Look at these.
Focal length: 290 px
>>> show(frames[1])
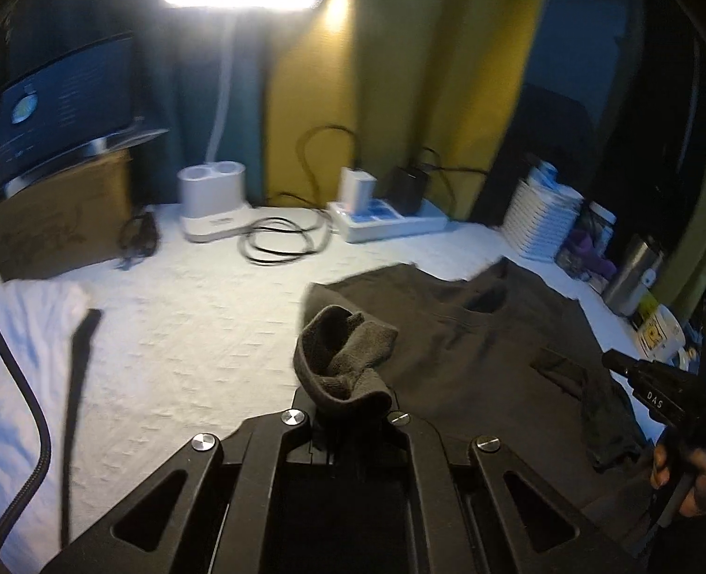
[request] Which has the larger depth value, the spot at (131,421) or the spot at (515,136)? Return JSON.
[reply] {"value": "spot at (515,136)"}
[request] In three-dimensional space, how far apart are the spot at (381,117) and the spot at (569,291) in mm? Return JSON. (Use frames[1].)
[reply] {"value_mm": 425}
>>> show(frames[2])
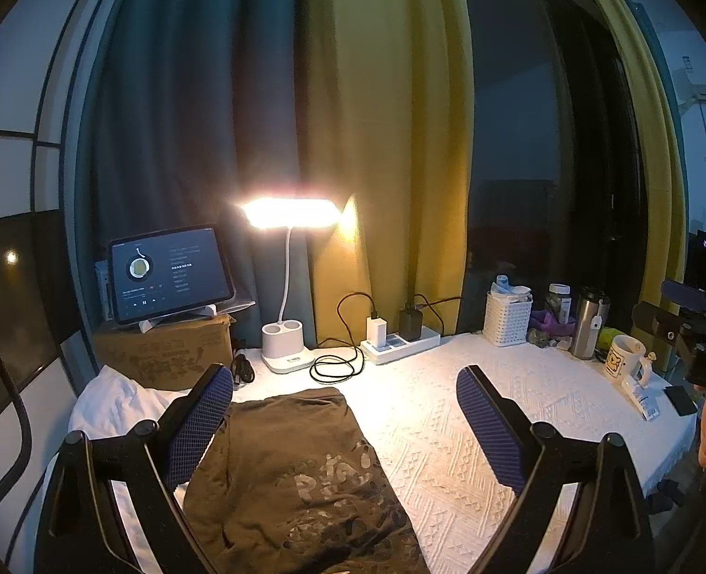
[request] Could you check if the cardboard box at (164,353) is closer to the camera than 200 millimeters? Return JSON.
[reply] {"value": false}
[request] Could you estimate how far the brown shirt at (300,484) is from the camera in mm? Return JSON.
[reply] {"value_mm": 279}
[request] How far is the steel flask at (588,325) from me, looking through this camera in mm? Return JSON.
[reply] {"value_mm": 494}
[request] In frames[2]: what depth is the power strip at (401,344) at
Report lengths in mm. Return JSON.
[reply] {"value_mm": 638}
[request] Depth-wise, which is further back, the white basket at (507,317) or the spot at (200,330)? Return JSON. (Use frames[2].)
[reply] {"value": "white basket at (507,317)"}
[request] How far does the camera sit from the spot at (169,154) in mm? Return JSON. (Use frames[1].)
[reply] {"value_mm": 318}
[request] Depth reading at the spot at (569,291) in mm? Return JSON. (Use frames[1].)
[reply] {"value_mm": 404}
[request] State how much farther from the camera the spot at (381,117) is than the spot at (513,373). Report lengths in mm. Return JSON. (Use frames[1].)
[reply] {"value_mm": 90}
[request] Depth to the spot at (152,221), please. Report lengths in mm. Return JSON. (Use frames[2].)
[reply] {"value_mm": 526}
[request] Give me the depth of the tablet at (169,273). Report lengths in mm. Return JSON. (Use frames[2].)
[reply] {"value_mm": 473}
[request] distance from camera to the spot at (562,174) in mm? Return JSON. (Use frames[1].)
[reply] {"value_mm": 470}
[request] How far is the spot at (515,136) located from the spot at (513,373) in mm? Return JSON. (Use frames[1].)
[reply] {"value_mm": 420}
